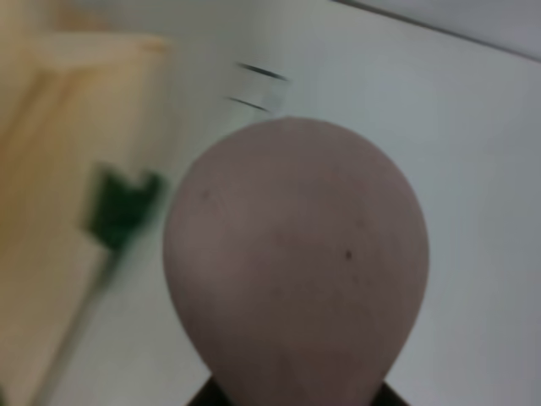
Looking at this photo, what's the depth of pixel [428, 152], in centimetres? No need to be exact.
About 36 cm from the camera.
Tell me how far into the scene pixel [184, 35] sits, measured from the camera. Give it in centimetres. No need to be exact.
Maybe 42 cm.
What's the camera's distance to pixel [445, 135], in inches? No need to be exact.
Looks like 14 in.
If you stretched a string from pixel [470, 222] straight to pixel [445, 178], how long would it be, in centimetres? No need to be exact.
About 3 cm apart.
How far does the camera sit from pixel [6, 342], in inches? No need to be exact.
Somewhere near 16 in.
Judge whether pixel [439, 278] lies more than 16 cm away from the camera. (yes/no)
Yes
